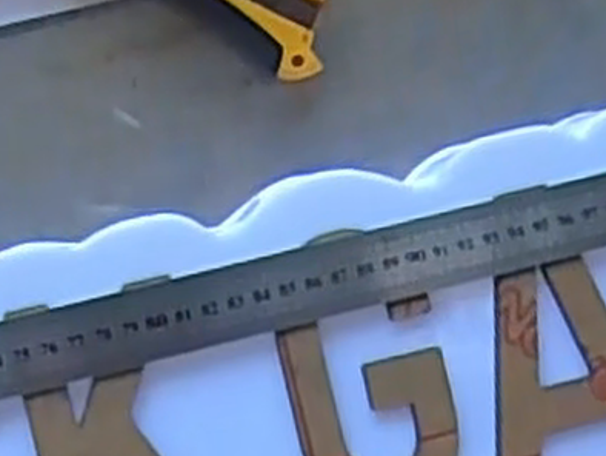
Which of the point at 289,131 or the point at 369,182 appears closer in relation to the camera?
the point at 369,182

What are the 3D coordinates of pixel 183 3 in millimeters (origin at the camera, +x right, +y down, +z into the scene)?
(-50, -94, 505)

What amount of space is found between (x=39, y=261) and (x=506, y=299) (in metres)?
0.177

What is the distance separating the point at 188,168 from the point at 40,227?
0.218 ft

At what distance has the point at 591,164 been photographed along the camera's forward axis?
0.471 metres

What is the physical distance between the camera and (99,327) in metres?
0.436

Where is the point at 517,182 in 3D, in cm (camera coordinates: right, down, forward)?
(8.2, -1.7, 46.7)

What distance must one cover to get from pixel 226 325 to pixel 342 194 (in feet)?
0.223

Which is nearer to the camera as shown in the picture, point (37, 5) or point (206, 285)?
point (206, 285)

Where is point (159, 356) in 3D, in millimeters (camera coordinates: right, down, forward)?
(-53, 47, 440)

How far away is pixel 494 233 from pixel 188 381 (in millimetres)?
129

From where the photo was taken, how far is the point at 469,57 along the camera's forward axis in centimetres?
53.1

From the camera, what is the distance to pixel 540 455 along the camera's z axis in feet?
1.518

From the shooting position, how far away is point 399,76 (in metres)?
0.524

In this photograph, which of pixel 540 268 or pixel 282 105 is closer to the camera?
pixel 540 268

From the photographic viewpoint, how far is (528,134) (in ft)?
1.560

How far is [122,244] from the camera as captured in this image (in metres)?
0.446

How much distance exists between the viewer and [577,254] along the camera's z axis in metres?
0.468

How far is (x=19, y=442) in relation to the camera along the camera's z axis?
1.416 feet

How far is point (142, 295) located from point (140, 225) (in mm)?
28

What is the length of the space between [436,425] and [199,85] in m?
0.172
